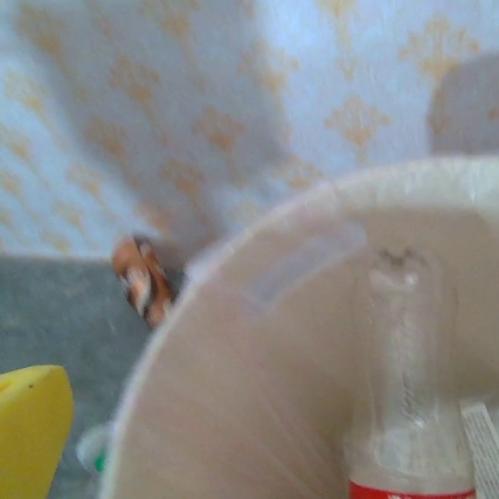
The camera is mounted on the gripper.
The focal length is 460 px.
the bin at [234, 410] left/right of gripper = Left
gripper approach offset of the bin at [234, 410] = 94 millimeters
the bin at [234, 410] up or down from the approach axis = Down
